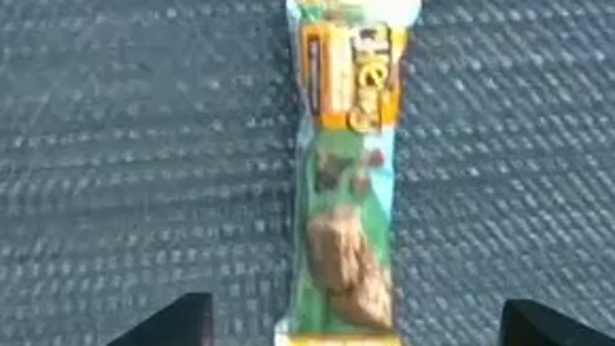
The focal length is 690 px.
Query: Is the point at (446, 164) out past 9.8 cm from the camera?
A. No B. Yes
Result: B. Yes
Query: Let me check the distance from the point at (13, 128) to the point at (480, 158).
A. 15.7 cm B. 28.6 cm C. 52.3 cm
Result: A. 15.7 cm
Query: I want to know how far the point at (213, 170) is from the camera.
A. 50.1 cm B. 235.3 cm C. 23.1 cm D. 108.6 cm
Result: C. 23.1 cm
